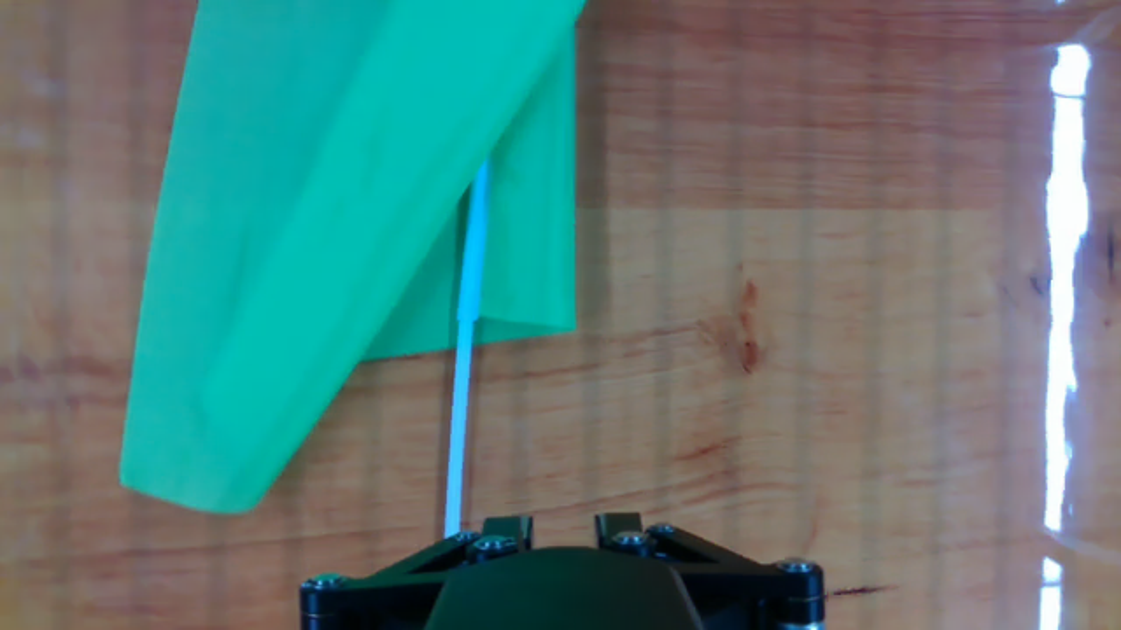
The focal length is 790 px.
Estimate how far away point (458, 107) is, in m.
0.41
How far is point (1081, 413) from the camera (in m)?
0.46
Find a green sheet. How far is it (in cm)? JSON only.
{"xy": [356, 98], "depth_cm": 41.9}
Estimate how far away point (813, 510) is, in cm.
45.1
